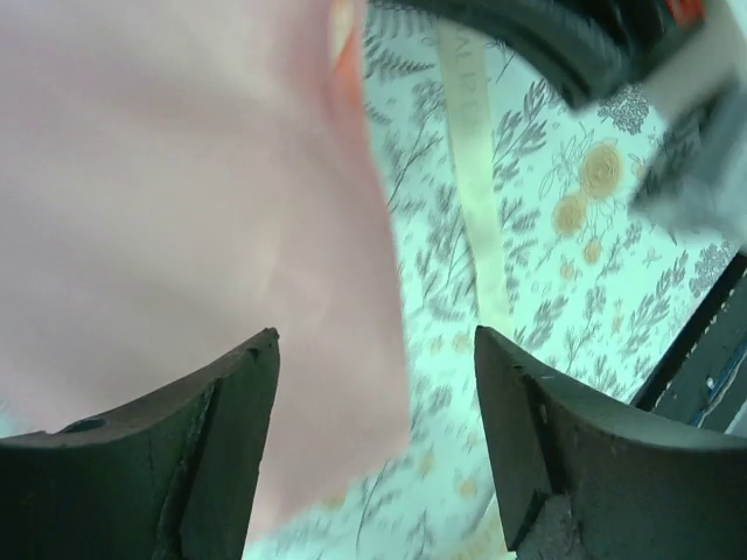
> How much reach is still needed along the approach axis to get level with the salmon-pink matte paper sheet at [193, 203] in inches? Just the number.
3.7
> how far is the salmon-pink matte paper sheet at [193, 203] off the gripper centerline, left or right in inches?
left by 3.6
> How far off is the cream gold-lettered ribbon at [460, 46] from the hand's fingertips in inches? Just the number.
8.0
